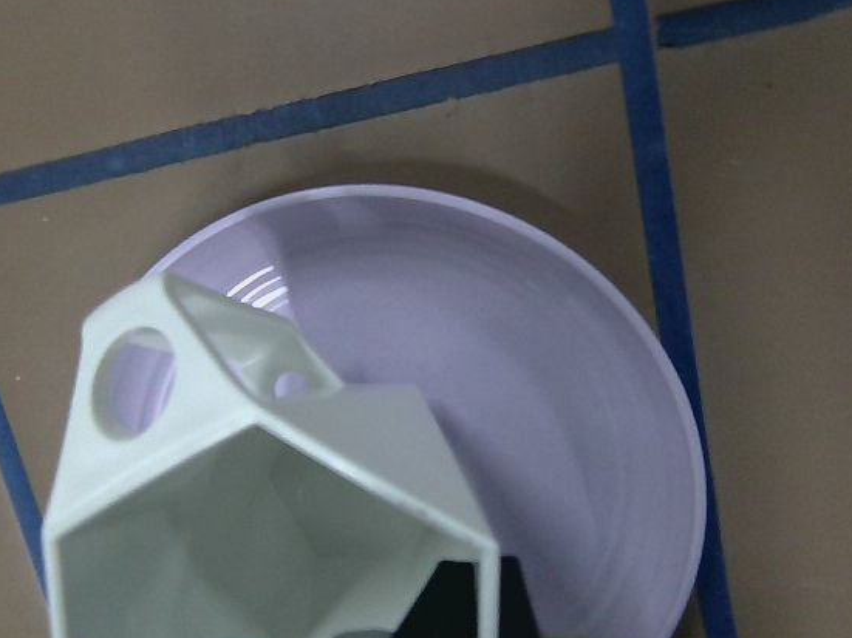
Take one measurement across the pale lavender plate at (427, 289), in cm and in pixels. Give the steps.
Real size ≈ 16.2 cm
Edges: (292, 195), (695, 567)
Apparent size = √((695 − 292)² + (567 − 195)²) = 548 px
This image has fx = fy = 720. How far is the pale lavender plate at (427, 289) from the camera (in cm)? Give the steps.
Distance = focal length × real size / apparent size = 720 × 16.2 / 548 = 21.3 cm
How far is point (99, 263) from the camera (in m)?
0.241
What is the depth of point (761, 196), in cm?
21.5
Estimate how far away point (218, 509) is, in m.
0.178
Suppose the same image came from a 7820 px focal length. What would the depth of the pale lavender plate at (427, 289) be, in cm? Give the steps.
Distance = focal length × real size / apparent size = 7820 × 16.2 / 548 = 231.2 cm
